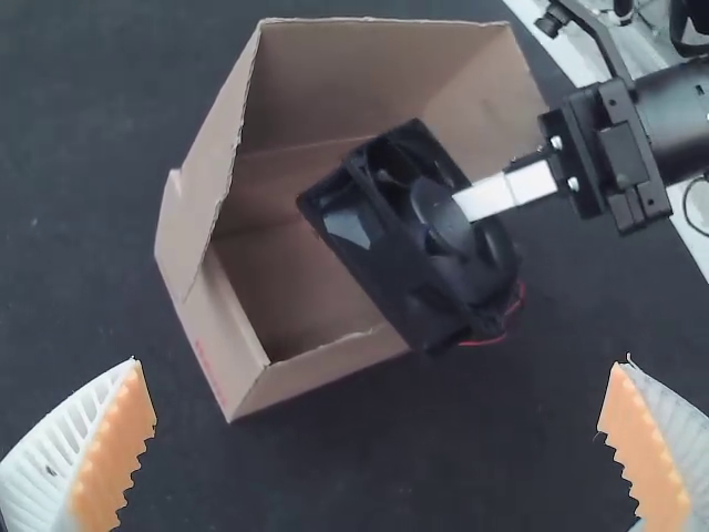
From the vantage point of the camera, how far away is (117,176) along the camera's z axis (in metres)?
0.408

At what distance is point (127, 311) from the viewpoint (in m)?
0.361

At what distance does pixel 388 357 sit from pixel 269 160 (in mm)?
154

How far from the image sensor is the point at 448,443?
0.414 meters

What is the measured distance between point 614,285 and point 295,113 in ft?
1.340

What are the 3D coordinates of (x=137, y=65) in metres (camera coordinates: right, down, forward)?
(-0.217, -0.187, 0.473)

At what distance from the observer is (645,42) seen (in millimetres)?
4041

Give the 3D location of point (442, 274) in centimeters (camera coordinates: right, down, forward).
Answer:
(2.3, -0.1, 23.2)

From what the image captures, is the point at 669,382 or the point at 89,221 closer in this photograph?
the point at 89,221

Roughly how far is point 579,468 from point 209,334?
310mm

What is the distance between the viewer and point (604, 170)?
0.806 ft

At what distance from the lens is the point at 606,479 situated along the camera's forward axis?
18.02 inches

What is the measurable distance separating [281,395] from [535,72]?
0.606m

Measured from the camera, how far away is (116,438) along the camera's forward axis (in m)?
0.106

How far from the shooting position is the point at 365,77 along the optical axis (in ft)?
1.020

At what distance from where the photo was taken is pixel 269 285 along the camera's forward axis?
41.8 cm

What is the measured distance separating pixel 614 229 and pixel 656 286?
0.082 metres

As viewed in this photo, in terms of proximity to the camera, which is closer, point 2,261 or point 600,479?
point 2,261

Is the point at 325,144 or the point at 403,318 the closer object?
the point at 403,318

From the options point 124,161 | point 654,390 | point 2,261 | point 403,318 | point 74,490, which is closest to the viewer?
point 74,490

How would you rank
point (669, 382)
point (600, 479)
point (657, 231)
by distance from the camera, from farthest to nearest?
point (657, 231) > point (669, 382) > point (600, 479)

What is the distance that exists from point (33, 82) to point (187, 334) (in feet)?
0.885

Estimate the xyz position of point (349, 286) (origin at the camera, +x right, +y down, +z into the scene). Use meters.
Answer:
(-0.024, 0.007, 0.447)
